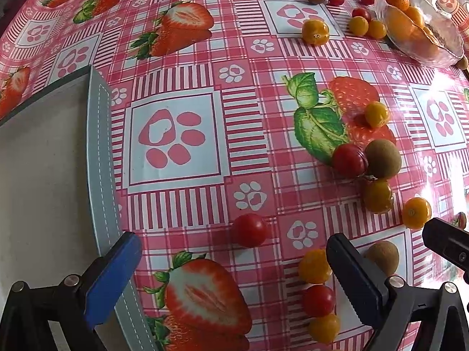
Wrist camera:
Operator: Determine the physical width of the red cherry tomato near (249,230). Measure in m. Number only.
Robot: 0.020
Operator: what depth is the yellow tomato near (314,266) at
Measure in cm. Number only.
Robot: 11.1
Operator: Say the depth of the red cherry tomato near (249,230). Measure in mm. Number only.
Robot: 115
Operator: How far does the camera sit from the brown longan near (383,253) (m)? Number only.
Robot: 0.104
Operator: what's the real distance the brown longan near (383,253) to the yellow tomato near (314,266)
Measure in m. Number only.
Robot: 0.045
